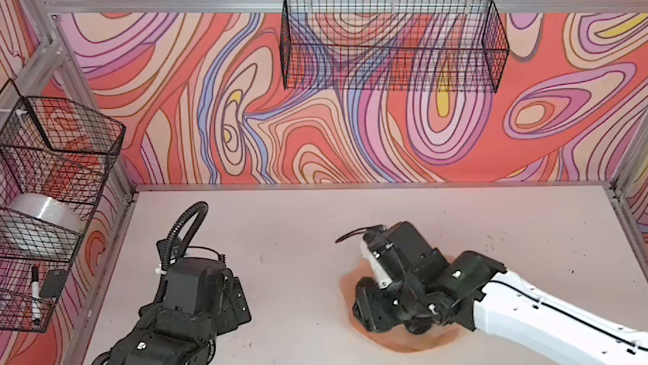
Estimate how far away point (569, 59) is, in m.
1.05
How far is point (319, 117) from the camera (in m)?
1.14
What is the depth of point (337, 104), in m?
1.12
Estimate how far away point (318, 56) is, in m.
1.03
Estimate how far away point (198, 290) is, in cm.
57.8
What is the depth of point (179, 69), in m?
1.04
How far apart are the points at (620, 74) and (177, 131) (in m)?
0.95
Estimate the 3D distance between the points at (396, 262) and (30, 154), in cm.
56.3
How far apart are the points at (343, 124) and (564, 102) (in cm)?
48.4
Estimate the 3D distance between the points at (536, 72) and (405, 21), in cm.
29.3
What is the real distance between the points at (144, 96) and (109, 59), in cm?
9.7
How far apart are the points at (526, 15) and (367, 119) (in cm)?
37.5
